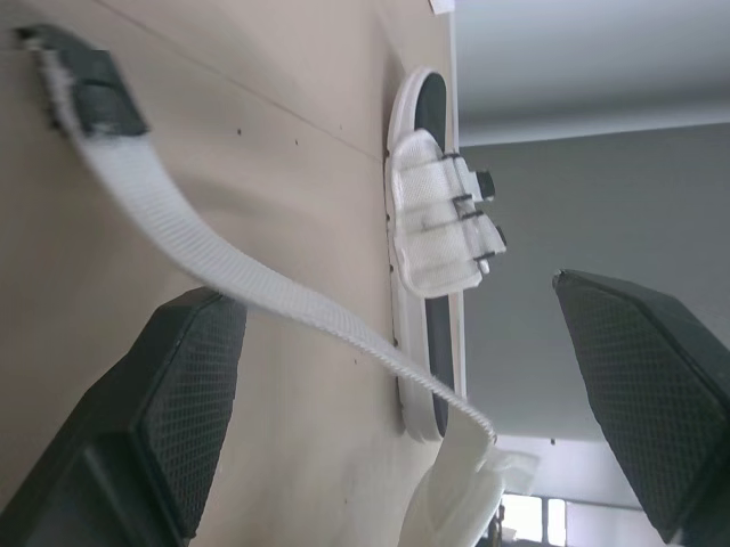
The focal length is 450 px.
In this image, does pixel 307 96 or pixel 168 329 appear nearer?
pixel 168 329

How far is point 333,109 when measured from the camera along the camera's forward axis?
0.221 m

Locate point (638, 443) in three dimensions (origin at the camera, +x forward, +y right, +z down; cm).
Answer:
(7.3, 4.5, 2.9)

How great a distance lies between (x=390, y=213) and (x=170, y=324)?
0.843 feet

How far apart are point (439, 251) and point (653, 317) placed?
0.796 feet

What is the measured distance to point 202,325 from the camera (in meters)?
0.072

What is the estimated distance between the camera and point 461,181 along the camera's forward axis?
1.012 feet

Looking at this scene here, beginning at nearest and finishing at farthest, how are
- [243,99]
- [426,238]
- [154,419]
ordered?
[154,419], [243,99], [426,238]

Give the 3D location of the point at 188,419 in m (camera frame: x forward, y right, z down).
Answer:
(0.067, -0.027, 0.023)

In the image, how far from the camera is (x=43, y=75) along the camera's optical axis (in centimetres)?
7.8

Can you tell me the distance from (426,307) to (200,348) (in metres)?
0.260

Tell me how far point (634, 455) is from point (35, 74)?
12.2cm

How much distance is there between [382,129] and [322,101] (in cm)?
12.6

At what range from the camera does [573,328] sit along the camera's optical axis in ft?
0.314

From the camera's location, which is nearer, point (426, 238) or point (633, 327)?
point (633, 327)

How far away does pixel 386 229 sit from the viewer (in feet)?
1.069

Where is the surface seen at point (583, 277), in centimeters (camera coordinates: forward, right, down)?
(9.3, 4.5, 0.2)

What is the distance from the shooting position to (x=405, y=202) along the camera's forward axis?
31.2 centimetres

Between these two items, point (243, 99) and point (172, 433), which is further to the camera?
point (243, 99)

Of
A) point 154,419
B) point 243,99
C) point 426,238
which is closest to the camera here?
point 154,419

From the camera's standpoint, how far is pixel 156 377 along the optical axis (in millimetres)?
60

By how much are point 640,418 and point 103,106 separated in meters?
0.102

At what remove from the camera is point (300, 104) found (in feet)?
0.600
